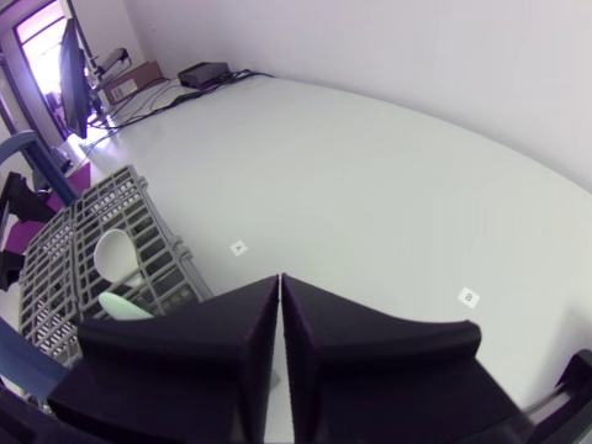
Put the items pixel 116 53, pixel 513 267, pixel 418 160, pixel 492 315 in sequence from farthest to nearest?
pixel 116 53, pixel 418 160, pixel 513 267, pixel 492 315

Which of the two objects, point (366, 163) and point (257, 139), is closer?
point (366, 163)

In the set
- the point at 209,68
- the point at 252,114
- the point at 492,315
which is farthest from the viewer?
the point at 209,68

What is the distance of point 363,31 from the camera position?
41.3 cm

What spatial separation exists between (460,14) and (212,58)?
3.162 ft

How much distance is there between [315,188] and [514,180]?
26.5 cm

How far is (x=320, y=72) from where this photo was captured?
575 millimetres

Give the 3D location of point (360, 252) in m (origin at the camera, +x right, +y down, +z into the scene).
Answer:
(0.062, 0.029, 0.262)

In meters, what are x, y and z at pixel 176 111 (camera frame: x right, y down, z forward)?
(-0.335, -0.311, 0.699)

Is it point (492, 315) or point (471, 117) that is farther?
point (471, 117)

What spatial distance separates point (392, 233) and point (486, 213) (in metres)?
0.113

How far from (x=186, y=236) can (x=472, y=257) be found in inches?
12.53

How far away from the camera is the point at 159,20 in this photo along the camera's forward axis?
1.127m

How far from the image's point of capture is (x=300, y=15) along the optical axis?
1.605 feet

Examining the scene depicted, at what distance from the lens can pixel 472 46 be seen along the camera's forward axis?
0.280 metres

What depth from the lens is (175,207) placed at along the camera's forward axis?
374 millimetres

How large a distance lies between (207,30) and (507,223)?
108.0 cm

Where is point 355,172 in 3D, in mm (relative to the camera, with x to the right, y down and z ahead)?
(76, -63, 345)

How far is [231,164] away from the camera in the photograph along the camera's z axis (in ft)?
1.375

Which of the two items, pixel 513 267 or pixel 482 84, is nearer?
pixel 513 267

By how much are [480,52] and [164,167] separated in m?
0.558

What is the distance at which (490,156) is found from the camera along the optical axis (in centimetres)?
31.5

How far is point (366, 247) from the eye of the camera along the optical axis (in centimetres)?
26.4
